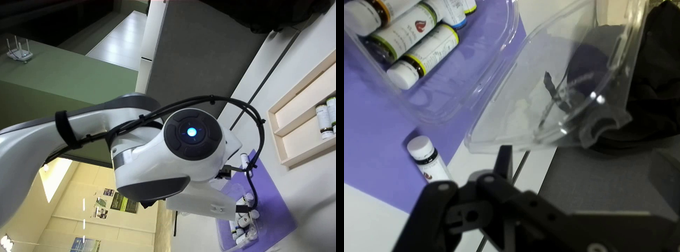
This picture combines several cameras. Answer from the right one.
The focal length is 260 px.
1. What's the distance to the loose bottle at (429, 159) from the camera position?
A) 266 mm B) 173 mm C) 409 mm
A)
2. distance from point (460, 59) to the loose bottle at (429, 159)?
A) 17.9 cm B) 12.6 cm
B)
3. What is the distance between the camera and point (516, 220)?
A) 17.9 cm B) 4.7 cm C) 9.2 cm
C)
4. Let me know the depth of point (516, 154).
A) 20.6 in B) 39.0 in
A)
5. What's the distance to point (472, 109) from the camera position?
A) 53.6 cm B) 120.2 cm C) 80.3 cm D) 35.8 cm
D)
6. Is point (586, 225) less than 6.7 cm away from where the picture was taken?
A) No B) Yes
A)
